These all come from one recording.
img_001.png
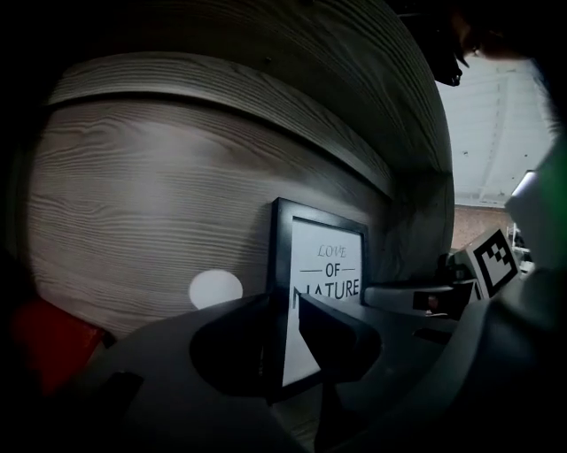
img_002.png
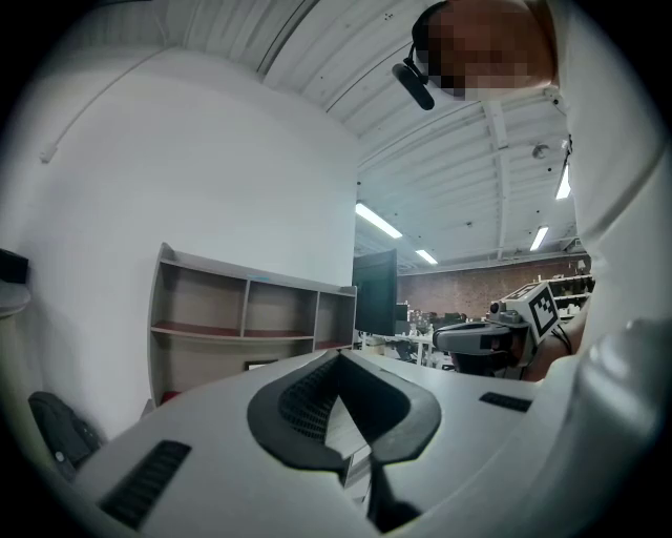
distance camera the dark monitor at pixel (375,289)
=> 132.6 cm.
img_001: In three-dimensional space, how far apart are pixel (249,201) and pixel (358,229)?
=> 14.0 cm.
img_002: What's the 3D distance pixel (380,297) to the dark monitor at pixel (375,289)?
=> 9.0 cm.
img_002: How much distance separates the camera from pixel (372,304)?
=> 131.9 cm.
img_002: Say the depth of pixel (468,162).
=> 137.4 cm.
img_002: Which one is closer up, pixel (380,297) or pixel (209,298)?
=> Pixel (209,298).
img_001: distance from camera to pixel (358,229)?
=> 16.2 cm.
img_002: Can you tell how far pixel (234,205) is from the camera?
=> 62.8 cm.
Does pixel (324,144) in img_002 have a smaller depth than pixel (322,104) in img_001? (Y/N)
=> N.
